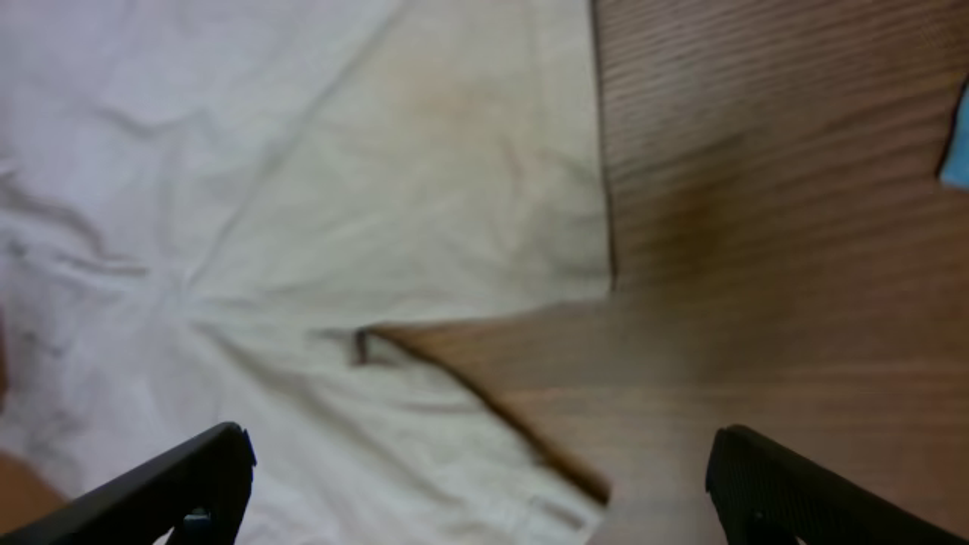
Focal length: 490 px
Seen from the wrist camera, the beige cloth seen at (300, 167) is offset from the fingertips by 4.6 inches left.
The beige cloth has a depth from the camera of 12.4 inches.
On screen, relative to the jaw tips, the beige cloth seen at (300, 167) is higher.
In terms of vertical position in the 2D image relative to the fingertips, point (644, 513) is further down.
